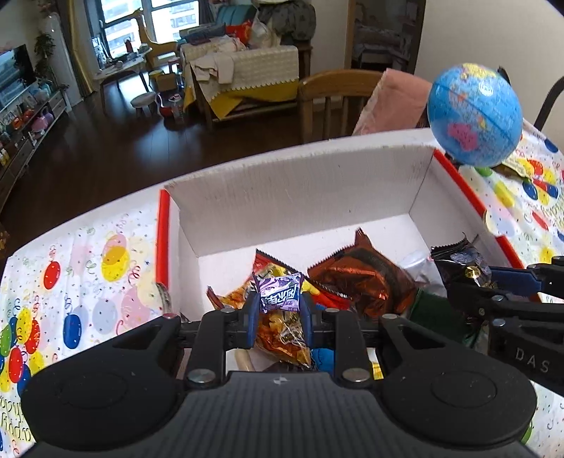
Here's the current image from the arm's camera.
From where the camera is, is pixel [123, 111] the more distant one compared to pixel [87, 333]? Answer in JSON. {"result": true}
Tell me the distance from the viewpoint to pixel [416, 289]. Give it in centimetres. Answer in JSON. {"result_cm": 19.8}
Please tell me whether pixel [197, 301] or pixel [172, 251] is farther from the camera. Answer in JSON. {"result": "pixel [197, 301]"}
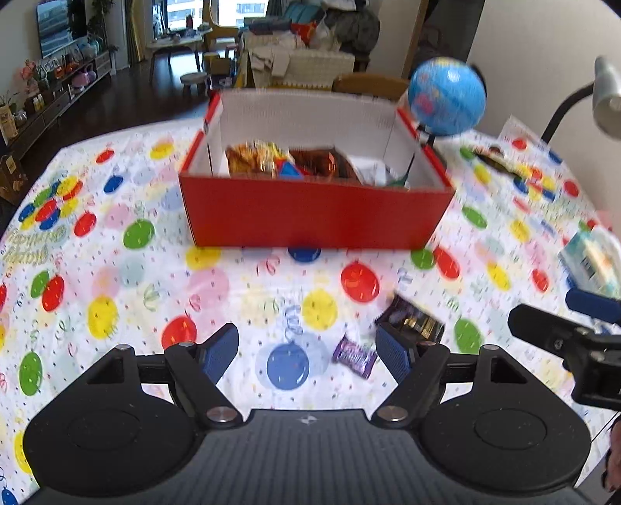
From where the camera is, is pixel [491, 138] the more distant one compared to pixel [164, 81]? Answer in JSON. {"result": false}
Tell me the distance from the viewpoint to pixel [469, 365]. Give it in centimetres. Answer in JSON. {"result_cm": 8.3}
Please tell me whether pixel [199, 93] or pixel [447, 45] is farther from the camera. Answer in JSON. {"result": "pixel [447, 45]"}
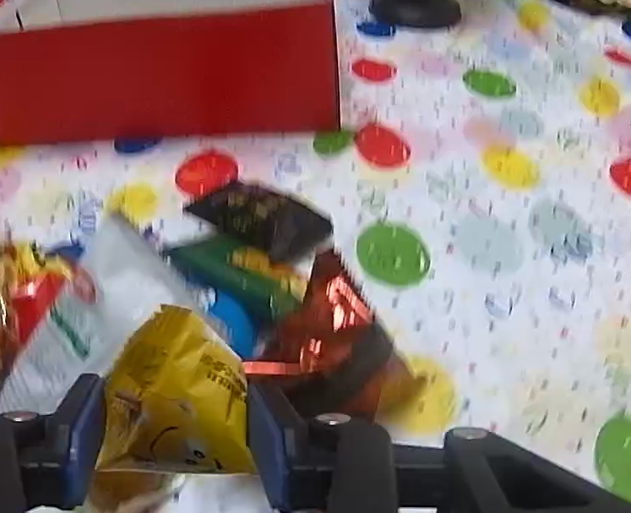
From where the camera is, is pixel [98, 1] the more distant one compared to pixel [87, 163]? Answer in JSON. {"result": true}
Tell me the distance from the viewpoint to pixel [449, 286]. Give it in centimetres. Answer in JSON. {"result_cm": 35.1}
Please tell me whether pixel [486, 360] or pixel [527, 41] is farther from the camera. Answer in JSON. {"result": "pixel [527, 41]"}
